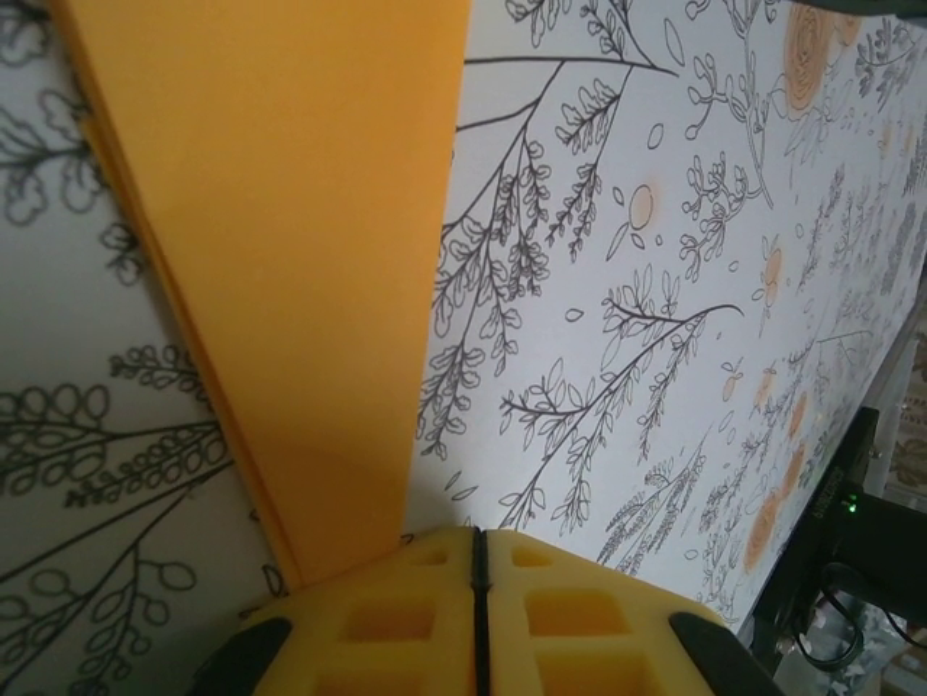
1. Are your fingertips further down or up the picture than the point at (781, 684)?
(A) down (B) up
B
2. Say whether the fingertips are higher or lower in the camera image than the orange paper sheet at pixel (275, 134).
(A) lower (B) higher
A
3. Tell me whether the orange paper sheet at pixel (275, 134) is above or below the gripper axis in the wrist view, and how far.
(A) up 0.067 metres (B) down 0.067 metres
A
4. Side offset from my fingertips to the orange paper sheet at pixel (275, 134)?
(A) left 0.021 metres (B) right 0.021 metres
A
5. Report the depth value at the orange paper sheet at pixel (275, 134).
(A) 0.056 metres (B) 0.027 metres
A
